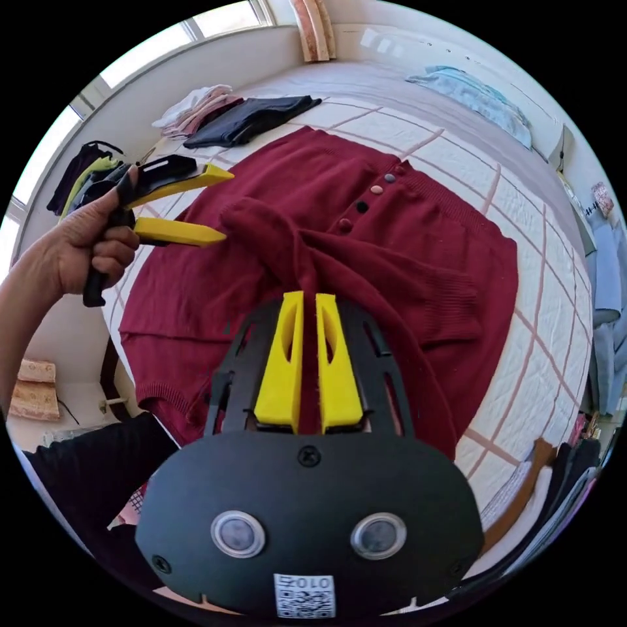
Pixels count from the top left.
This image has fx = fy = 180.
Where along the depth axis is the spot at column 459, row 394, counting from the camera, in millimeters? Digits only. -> 145
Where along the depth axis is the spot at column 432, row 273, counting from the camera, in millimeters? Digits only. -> 163
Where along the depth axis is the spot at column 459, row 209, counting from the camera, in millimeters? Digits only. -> 180
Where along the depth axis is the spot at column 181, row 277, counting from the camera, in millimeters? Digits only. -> 199
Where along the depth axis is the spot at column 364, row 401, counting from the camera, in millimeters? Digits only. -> 65
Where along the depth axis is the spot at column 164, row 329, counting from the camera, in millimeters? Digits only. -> 196
